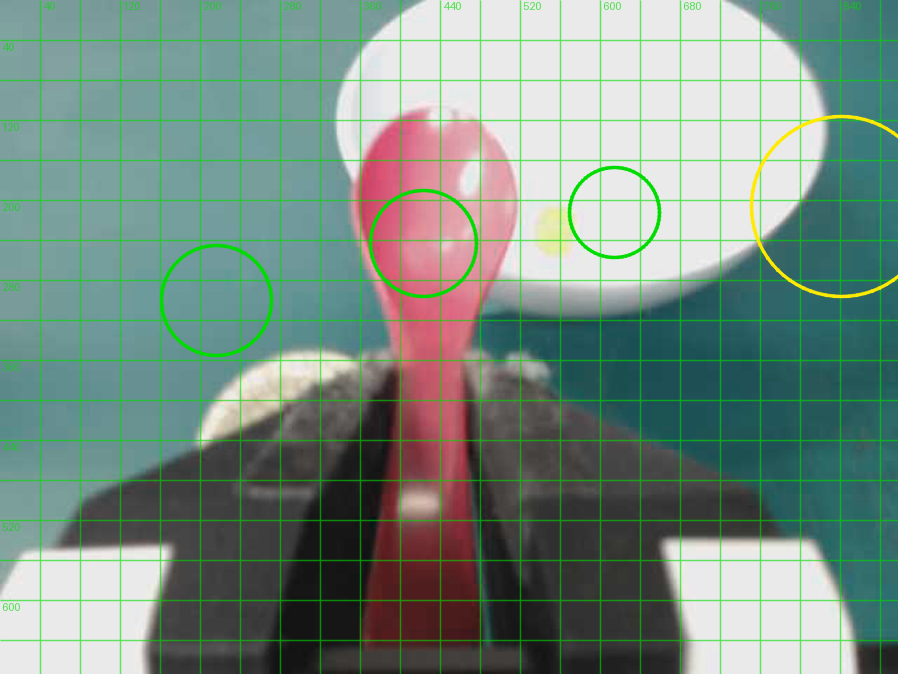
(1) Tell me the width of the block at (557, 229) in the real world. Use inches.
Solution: 0.5 inches
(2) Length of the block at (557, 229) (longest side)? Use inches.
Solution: 0.7 inches
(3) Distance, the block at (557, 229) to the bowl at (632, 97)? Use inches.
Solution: 3.0 inches
